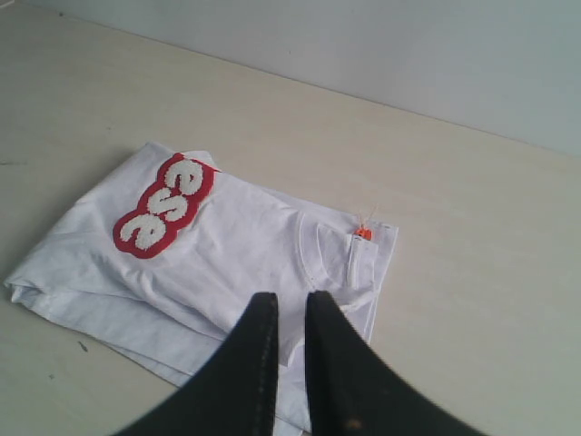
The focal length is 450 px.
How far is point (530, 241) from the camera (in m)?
0.487
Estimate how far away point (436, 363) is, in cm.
39.1
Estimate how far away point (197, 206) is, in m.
0.470
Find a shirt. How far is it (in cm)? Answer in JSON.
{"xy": [245, 245], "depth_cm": 44.8}
